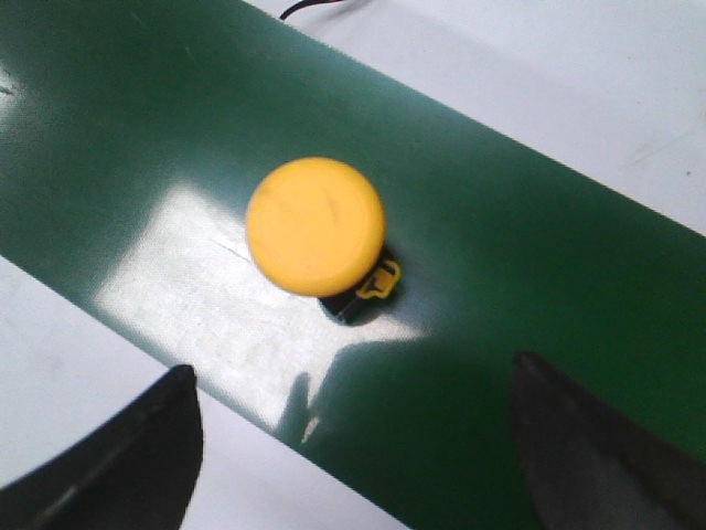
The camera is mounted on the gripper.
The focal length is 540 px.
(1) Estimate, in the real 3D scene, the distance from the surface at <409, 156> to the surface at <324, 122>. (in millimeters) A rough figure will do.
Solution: 38
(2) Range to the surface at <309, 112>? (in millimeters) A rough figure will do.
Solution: 226
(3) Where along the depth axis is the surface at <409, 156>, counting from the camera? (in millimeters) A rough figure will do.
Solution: 220
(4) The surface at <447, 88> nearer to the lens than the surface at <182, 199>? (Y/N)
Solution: N
